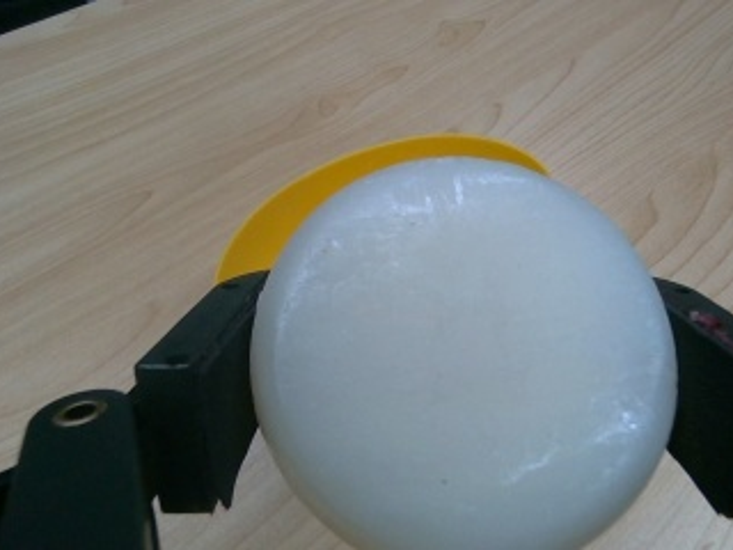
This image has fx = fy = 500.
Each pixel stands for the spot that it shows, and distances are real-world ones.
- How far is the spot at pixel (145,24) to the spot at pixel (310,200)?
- 22.4cm.
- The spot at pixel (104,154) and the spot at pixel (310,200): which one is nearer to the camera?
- The spot at pixel (310,200).
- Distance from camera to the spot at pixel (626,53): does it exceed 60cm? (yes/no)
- No.
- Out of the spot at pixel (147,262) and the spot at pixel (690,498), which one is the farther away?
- The spot at pixel (147,262).
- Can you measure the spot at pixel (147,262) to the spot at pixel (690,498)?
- 24.8cm.
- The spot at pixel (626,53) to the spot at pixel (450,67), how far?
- 11.2cm.
